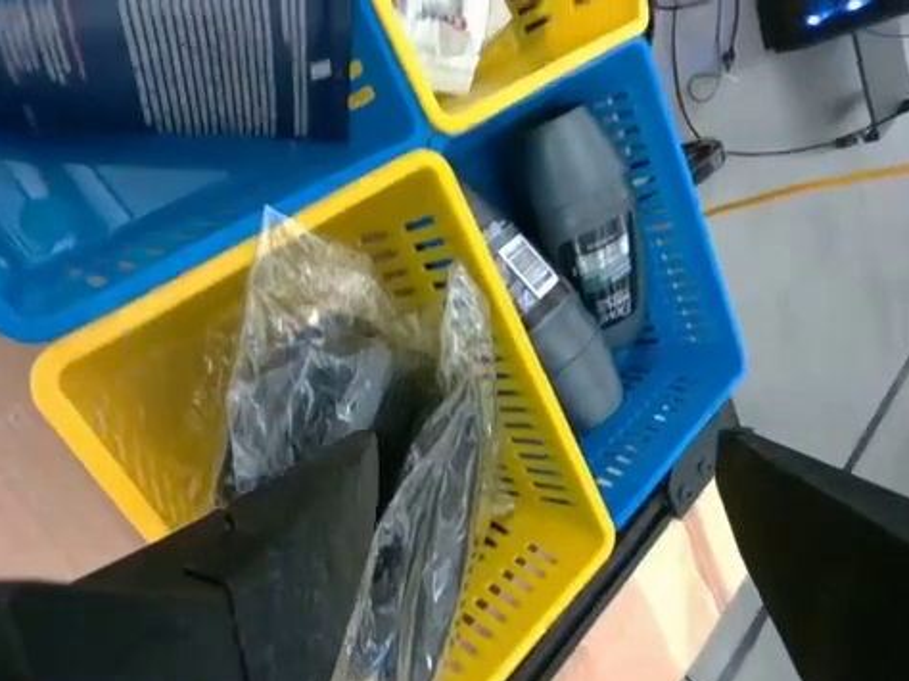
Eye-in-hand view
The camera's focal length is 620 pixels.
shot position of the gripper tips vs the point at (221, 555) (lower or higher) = higher
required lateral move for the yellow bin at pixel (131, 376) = left
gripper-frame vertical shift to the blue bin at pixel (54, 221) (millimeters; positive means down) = -30
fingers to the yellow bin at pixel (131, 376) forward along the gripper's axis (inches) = 2.4
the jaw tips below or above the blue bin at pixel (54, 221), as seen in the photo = below
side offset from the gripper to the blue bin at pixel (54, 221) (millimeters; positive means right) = -126
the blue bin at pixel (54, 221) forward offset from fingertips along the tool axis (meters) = 0.069
